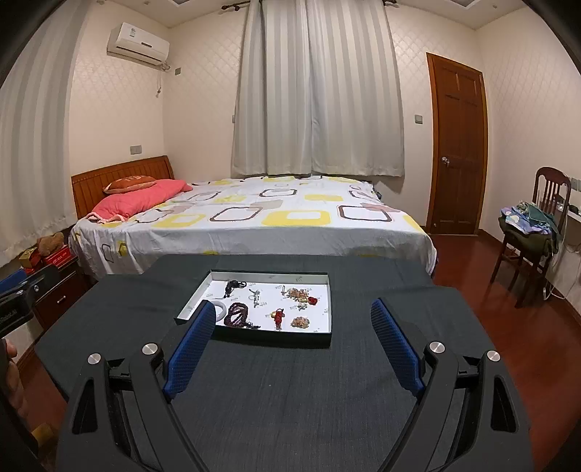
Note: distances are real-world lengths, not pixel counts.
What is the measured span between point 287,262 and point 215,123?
1.98m

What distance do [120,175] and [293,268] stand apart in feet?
6.04

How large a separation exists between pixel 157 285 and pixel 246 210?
0.59 meters

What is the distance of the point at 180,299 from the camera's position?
0.52m

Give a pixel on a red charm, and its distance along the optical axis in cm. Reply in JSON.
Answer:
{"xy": [278, 318], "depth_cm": 45.2}

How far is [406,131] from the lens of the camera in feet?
5.82

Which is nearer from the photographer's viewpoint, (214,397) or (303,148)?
(214,397)

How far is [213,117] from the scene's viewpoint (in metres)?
1.95

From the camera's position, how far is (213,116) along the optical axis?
1.95 m

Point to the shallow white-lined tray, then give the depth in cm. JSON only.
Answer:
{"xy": [254, 335], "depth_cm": 39.0}

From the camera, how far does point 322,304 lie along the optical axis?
19.46 inches

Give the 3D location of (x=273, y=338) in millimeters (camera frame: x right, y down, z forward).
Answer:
(-38, 176, 387)

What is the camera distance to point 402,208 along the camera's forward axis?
211.1cm

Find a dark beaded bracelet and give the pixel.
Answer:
(238, 314)

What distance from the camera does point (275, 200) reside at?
120.0 centimetres

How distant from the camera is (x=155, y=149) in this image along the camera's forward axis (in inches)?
77.55

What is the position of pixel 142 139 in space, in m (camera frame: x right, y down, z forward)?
(-1.568, -1.080, 1.734)

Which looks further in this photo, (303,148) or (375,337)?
(303,148)

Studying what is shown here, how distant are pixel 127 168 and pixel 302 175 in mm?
1685

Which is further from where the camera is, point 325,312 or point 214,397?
point 325,312
